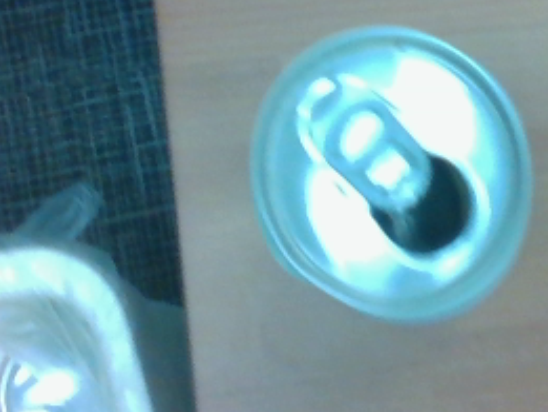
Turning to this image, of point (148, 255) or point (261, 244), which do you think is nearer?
point (261, 244)

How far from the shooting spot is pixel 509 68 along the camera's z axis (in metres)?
0.39

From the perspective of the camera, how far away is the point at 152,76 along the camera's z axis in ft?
2.91

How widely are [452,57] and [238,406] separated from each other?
123 mm

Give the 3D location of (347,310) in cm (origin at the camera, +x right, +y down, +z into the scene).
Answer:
(2.2, 3.1, 39.0)

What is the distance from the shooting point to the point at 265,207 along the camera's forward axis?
389 millimetres

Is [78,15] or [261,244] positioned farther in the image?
[78,15]

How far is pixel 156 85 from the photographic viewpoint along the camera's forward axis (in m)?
0.89

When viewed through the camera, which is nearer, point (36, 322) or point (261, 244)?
point (261, 244)

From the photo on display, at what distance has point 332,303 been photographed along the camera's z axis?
0.39 m

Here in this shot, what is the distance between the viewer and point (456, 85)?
384 millimetres

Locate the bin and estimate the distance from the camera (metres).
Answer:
(114, 312), 0.482 metres

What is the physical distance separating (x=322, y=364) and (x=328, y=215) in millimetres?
45

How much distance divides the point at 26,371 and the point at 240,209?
16.5 centimetres

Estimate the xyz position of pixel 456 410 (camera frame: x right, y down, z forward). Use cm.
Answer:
(5.5, 6.1, 38.5)

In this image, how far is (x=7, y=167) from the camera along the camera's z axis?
35.11 inches

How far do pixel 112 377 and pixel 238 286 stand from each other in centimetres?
10.6

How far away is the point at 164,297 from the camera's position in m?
0.88
